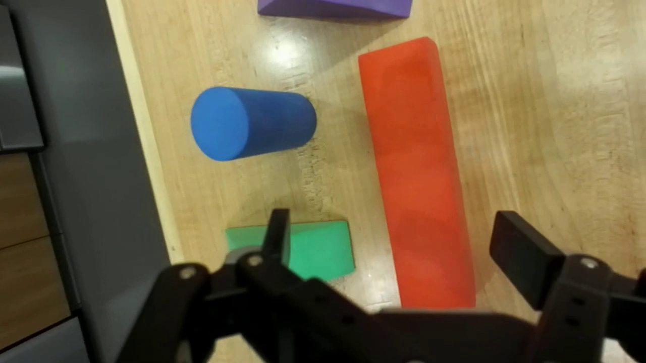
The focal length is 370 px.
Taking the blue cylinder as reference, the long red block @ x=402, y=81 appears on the right side in the photo.
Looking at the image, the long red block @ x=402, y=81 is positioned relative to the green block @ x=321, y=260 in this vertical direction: up.
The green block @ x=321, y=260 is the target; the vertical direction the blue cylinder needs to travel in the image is down.
